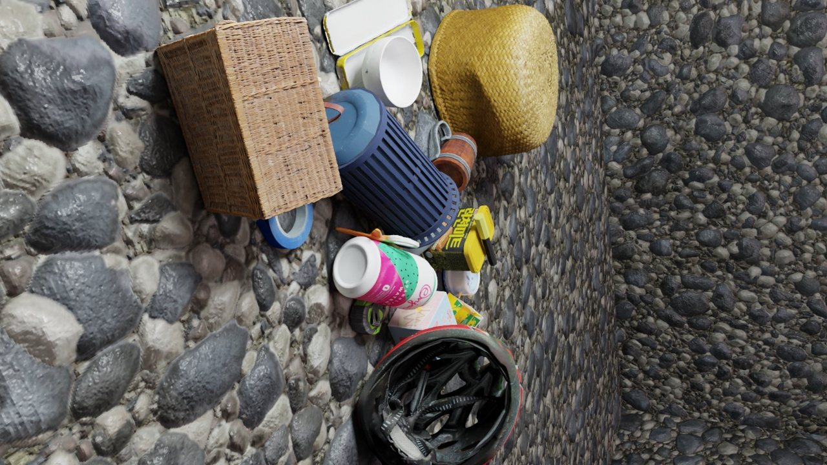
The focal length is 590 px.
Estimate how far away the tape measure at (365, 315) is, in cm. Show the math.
Edges: (348, 314), (383, 322)
True size parallel to the image plane ≈ 5.6 cm
Apparent size = √((383 - 348)² + (322 - 314)²) = 36 px
Depth = focal length · true size / apparent size = 590 · 5.6 / 36 = 91.8 cm
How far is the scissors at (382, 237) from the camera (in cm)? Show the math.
Edges: (337, 227), (419, 246)
True size parallel to the image plane ≈ 12.5 cm
Apparent size = √((419 - 337)² + (246 - 227)²) = 84 px
Depth = focal length · true size / apparent size = 590 · 12.5 / 84 = 87.8 cm
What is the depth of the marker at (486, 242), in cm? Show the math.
Edges: (479, 212), (494, 265)
True size parallel to the image plane ≈ 10.3 cm
Apparent size = √((494 - 479)² + (265 - 212)²) = 55 px
Depth = focal length · true size / apparent size = 590 · 10.3 / 55 = 110.5 cm
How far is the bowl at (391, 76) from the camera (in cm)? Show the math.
Edges: (391, 35), (392, 107)
True size parallel to the image plane ≈ 10.8 cm
Apparent size = √((392 - 391)² + (107 - 35)²) = 72 px
Depth = focal length · true size / apparent size = 590 · 10.8 / 72 = 88.5 cm
